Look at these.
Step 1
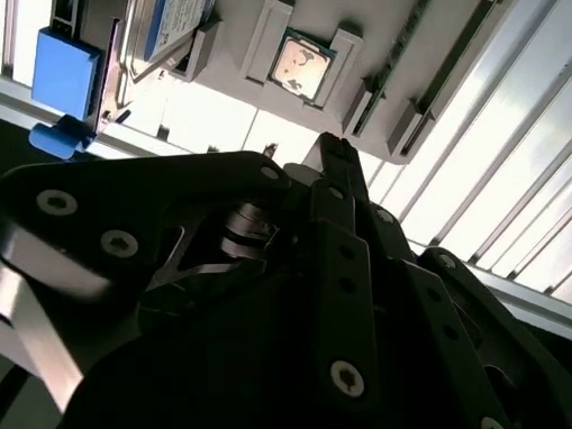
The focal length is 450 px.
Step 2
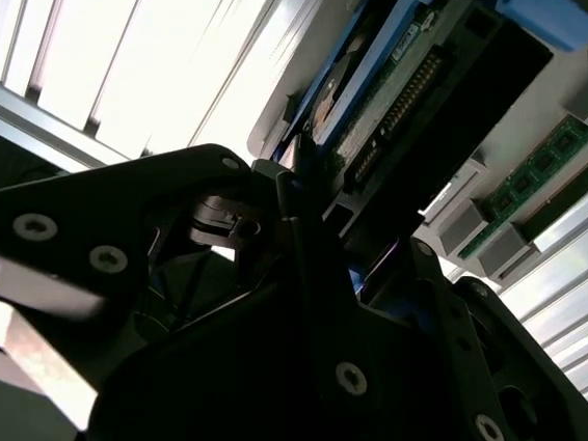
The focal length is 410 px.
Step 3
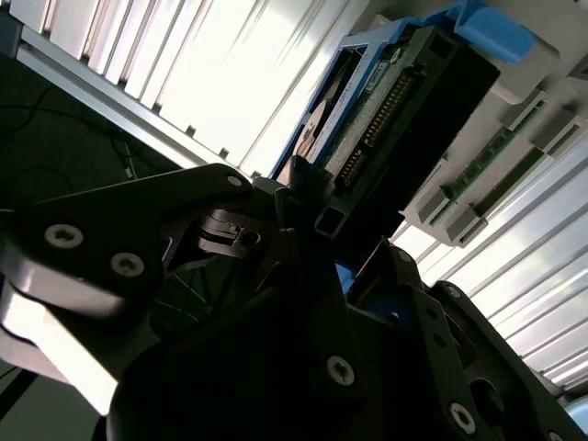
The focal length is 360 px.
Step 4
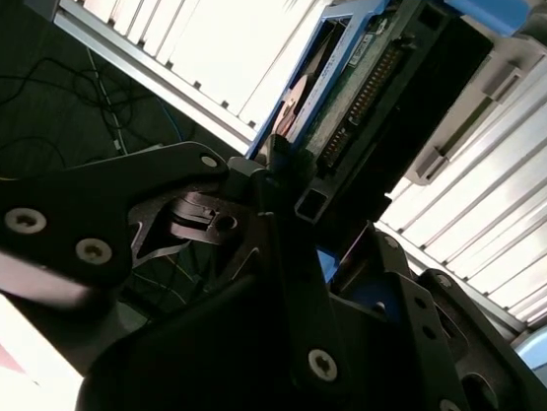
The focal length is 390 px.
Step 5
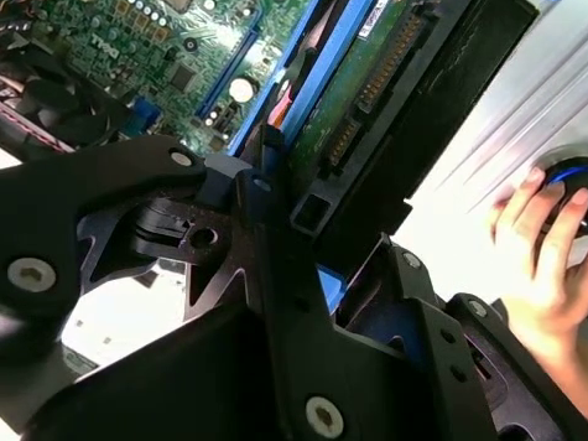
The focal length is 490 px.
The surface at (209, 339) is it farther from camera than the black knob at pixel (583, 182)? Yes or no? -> no
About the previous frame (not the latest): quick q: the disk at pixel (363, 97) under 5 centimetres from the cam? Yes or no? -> no
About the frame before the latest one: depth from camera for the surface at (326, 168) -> That's 12.2 centimetres.
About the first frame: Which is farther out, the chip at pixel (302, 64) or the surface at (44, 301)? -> The chip at pixel (302, 64) is deeper.
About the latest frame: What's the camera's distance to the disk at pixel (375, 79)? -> 11.6 centimetres.
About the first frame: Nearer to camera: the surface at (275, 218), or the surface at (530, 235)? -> The surface at (275, 218).
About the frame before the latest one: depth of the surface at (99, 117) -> 142.1 centimetres, roughly.
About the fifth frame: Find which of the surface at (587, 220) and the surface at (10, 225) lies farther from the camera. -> The surface at (587, 220).
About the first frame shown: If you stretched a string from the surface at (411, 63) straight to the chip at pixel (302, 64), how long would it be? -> That's roughly 7.2 centimetres.
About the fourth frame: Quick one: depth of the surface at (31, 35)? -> About 131.4 centimetres.
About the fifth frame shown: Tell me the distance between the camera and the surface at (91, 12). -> I'd estimate 39.7 centimetres.
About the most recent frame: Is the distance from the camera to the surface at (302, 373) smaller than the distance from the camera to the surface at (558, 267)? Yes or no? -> yes
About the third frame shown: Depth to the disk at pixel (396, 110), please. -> Somewhere near 11.4 centimetres.
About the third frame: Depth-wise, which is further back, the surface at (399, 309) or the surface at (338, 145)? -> The surface at (338, 145) is more distant.
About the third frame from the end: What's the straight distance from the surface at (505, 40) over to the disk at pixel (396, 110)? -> Around 3.4 centimetres.
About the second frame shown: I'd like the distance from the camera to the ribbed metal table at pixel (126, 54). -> The depth is 24.4 centimetres.
